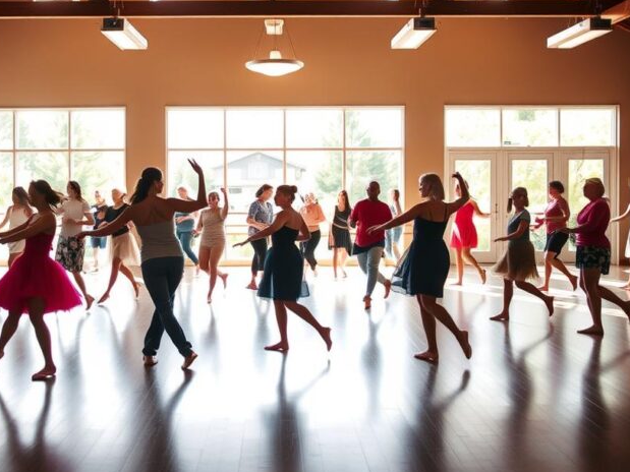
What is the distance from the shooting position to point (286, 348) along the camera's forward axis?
7073 millimetres

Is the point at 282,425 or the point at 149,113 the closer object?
the point at 282,425

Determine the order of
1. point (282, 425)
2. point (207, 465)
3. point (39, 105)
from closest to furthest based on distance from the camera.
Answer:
point (207, 465), point (282, 425), point (39, 105)

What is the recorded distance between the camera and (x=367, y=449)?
14.4 feet

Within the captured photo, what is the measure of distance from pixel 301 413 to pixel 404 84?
11550 millimetres

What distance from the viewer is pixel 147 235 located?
6.09m

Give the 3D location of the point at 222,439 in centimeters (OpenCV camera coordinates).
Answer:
(-51, 111, 452)

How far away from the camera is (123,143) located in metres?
15.6

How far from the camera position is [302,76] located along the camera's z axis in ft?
51.5

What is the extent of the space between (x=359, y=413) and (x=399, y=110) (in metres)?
11.4

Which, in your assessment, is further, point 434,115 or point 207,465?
point 434,115

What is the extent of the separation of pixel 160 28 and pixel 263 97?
235 centimetres

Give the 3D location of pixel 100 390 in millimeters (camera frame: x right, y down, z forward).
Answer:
(-1467, 1053, 5621)

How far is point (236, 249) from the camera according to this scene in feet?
51.6

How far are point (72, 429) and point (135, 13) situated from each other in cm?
761

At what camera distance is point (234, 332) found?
26.6 feet

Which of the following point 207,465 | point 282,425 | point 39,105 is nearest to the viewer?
point 207,465

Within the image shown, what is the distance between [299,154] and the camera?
15.9 metres

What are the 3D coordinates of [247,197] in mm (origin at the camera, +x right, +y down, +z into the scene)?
(-1282, -727, 15750)

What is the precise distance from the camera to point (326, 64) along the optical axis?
15729 millimetres

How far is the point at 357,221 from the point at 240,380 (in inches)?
151

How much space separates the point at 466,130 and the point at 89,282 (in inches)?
304

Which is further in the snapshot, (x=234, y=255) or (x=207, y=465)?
(x=234, y=255)
